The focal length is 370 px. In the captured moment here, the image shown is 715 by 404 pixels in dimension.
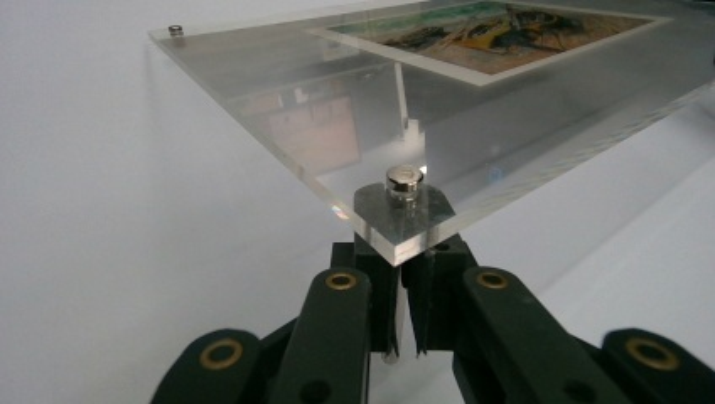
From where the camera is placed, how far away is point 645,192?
19.0 centimetres

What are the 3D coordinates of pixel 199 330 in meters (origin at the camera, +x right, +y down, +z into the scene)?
(-0.052, 0.042, 0.119)

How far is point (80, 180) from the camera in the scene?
15.3cm

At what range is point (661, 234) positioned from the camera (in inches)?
6.76

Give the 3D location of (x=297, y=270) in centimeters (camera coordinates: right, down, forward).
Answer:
(-2.3, 2.6, 13.8)

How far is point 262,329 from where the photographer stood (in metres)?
0.120

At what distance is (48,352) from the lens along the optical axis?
0.110 meters

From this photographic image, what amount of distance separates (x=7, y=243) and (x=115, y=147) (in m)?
0.056

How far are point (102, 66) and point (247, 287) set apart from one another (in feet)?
0.557

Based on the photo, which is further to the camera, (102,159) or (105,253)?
(102,159)

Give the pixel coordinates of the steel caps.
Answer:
[403,180]

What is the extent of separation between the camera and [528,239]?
0.525 feet

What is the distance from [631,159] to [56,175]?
0.954ft

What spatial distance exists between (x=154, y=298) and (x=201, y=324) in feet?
0.064

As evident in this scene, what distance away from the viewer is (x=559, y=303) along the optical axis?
141mm

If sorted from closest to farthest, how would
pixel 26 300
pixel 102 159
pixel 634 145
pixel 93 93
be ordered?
1. pixel 26 300
2. pixel 102 159
3. pixel 93 93
4. pixel 634 145

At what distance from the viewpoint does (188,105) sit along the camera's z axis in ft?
0.636

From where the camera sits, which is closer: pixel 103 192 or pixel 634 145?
pixel 103 192
